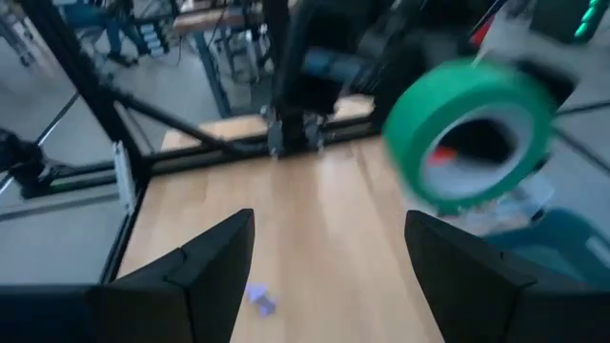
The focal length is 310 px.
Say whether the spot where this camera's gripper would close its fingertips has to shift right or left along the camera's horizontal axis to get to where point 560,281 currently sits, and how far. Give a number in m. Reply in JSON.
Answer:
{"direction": "right", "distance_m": 0.040}

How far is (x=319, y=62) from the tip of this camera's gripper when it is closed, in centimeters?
10.3

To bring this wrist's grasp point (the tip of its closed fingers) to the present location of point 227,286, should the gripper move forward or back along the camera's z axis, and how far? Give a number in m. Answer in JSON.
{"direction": "back", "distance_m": 0.030}

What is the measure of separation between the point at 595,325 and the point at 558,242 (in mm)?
534

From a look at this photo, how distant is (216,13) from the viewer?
5.657ft

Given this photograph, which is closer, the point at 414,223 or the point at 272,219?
the point at 414,223

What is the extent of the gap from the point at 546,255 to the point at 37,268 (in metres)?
0.866

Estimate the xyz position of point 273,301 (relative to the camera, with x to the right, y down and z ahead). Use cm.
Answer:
(-4.8, 20.0, 47.0)

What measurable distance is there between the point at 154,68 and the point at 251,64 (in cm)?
127.4

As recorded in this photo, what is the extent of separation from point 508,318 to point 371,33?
0.510 feet

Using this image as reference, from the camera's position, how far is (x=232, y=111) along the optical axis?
2176mm

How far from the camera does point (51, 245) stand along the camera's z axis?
60.4 centimetres

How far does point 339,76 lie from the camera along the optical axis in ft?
0.595

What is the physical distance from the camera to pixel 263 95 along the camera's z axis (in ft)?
7.562

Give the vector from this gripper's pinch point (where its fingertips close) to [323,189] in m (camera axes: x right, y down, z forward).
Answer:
(0.028, 0.020, 0.523)

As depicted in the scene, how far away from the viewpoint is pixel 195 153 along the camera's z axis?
2.457ft

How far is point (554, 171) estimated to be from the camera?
64.62 inches

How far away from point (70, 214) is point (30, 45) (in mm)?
4601

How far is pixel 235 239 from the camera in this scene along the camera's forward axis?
8.4 centimetres

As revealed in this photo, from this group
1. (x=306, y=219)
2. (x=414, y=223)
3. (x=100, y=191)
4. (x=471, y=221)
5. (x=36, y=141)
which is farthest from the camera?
(x=36, y=141)

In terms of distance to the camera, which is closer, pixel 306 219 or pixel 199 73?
pixel 306 219

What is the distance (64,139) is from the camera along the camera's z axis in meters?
2.563

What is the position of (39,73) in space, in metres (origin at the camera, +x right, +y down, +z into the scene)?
(-3.275, -1.188, 3.790)

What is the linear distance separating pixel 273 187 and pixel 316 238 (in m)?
0.164

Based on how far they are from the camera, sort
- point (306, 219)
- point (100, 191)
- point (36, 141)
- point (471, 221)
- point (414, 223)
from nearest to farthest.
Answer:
point (414, 223), point (471, 221), point (306, 219), point (100, 191), point (36, 141)

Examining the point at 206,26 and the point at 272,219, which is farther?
the point at 206,26

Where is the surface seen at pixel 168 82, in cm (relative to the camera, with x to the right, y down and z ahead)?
(-130.7, -84.0, 295.6)
